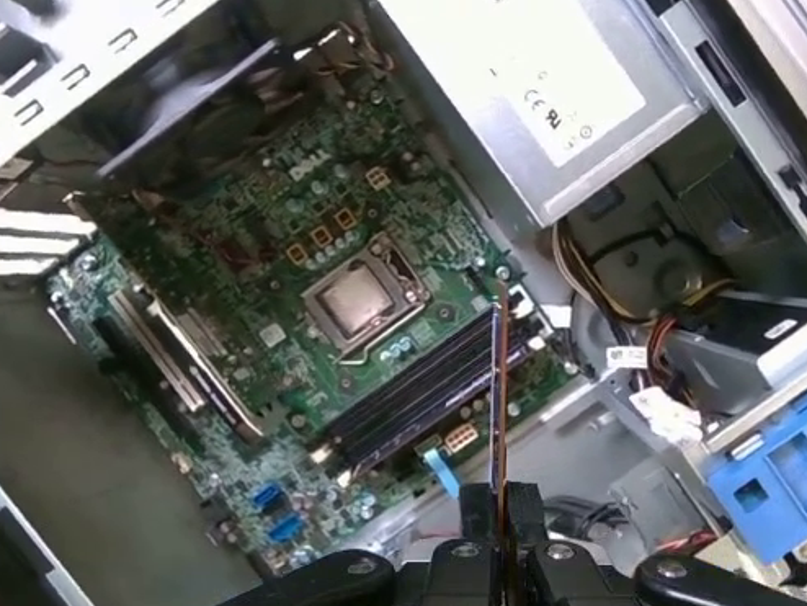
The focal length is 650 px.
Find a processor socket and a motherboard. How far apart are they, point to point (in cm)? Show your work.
Processor socket: pixel (374, 291), depth: about 39.3 cm
Motherboard: pixel (288, 316), depth: about 39.9 cm
Gap in the image plane: about 5.6 cm
Depth gap = 39.9 - 39.3 = 0.6 cm
Straight-line distance = sqrt(gap in the image plane^2 + depth gap^2) = sqrt(5.6^2 + 0.6^2) = 5.6 cm
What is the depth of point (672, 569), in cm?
10.8
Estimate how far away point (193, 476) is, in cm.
40.4
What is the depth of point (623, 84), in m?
0.248
